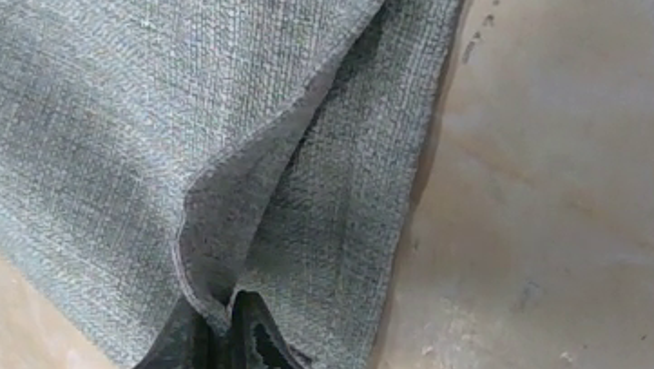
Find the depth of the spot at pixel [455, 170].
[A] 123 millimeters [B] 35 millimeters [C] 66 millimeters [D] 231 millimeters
A
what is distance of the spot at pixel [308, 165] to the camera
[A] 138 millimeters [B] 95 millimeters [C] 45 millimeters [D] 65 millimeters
A
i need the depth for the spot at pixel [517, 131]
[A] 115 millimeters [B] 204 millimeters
A
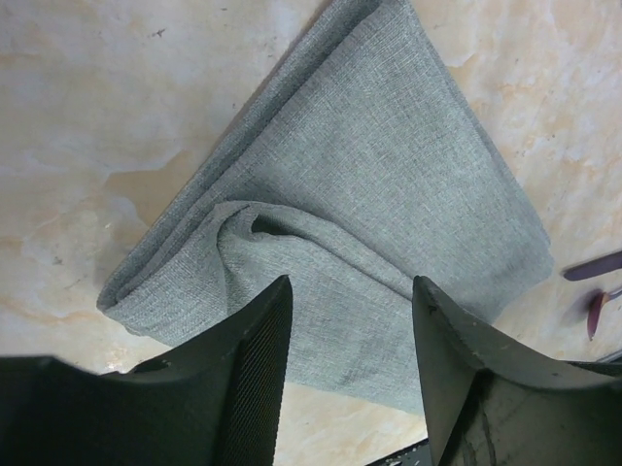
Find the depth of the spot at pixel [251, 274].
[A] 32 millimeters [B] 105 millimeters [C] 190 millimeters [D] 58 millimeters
C
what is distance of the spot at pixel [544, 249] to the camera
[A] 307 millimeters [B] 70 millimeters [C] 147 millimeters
A
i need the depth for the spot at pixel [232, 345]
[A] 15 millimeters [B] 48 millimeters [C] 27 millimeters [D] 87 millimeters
D
